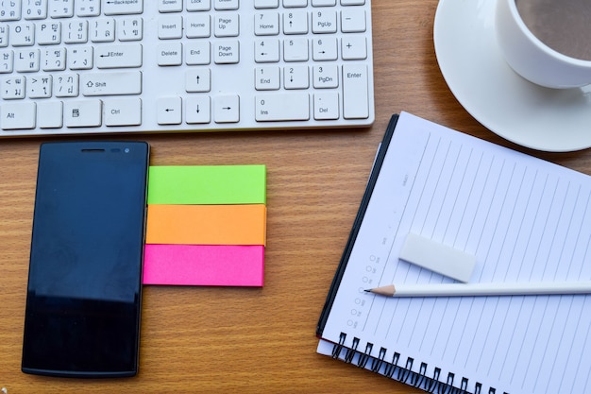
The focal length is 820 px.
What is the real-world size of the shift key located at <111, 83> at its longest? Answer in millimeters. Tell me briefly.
The span of the shift key located at <111, 83> along its longest direction is 40 millimeters.
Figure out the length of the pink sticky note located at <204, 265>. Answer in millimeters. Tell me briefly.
Tip to tip, the pink sticky note located at <204, 265> measures about 76 millimeters.
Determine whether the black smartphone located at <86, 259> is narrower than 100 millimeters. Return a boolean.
True
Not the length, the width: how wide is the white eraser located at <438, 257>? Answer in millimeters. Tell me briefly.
The real-world width of the white eraser located at <438, 257> is close to 18 millimeters.
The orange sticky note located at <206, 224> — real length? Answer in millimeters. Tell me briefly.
Lengthwise, the orange sticky note located at <206, 224> comes in at around 76 millimeters.
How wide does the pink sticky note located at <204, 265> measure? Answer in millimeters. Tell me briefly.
The real-world width of the pink sticky note located at <204, 265> is close to 25 millimeters.
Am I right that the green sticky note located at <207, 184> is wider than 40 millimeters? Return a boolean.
False
